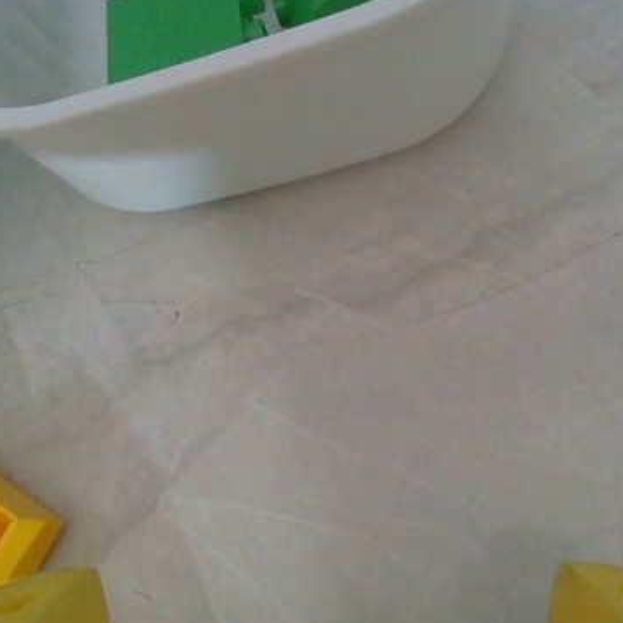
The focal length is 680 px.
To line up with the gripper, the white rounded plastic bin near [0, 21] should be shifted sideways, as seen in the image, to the right.
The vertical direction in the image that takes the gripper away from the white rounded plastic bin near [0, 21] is down.
